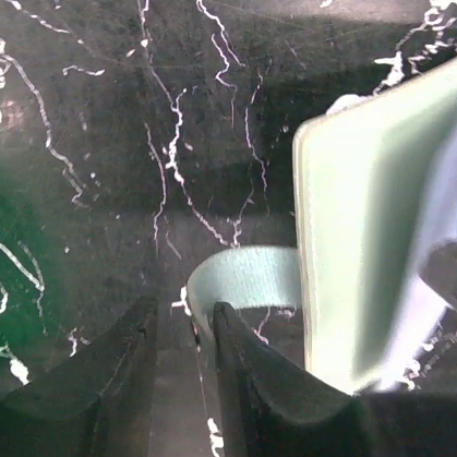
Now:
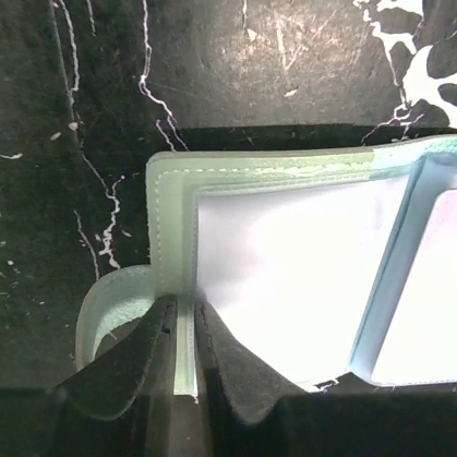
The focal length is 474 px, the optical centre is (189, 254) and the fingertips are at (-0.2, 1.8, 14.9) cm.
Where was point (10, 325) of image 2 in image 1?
[91, 239]
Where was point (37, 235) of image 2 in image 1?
[114, 147]
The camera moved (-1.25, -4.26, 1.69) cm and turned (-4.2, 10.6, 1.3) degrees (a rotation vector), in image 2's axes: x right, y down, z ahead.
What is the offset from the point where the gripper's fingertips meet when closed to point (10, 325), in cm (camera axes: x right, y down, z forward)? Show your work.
Same point in image 1: (91, 239)
Lens distortion: small
With the camera's turn undone = (91, 239) rotated by (4.2, -10.6, -1.3) degrees = (-7, 205)
Shift in y = 205 - 325 = -120 px
Pixels from centre = 205 - 254 = -49 px
Depth = (focal length * move down - pixels from centre * move ahead) / shift = (474 * (-4.26) - (-49) * 1.69) / (-120) = (-2019.24 - (-82.81)) / (-120) = -1936.43 / (-120) = 16.1 cm
Right of the camera = (x - centre x) * depth / focal length = (10 - 189) * 16.1 / 474 = -6.1 cm
Down from the camera = (y - centre y) * depth / focal length = (325 - 254) * 16.1 / 474 = 2.4 cm
Offset = (right, down, depth) - fingertips = (-6.1, 2.4, 16.1) - (-0.2, 1.8, 14.9) = (-5.9, 0.6, 1.2) cm
Would the fingertips close on that exact spot? no
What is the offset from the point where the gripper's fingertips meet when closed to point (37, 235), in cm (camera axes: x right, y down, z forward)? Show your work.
Same point in image 1: (114, 147)
Lens distortion: small
With the camera's turn undone = (114, 147) rotated by (4.2, -10.6, -1.3) degrees = (15, 106)
Shift in y = 106 - 235 = -129 px
Pixels from centre = 106 - 254 = -148 px
Depth = (focal length * move down - pixels from centre * move ahead) / shift = (474 * (-4.26) - (-148) * 1.69) / (-129) = (-2019.24 - (-250.12)) / (-129) = -1769.12 / (-129) = 13.7 cm
Right of the camera = (x - centre x) * depth / focal length = (37 - 189) * 13.7 / 474 = -4.4 cm
Down from the camera = (y - centre y) * depth / focal length = (235 - 254) * 13.7 / 474 = -0.5 cm
Offset = (right, down, depth) - fingertips = (-4.4, -0.5, 13.7) - (-0.2, 1.8, 14.9) = (-4.2, -2.3, -1.2) cm
Would the fingertips close on that exact spot? no
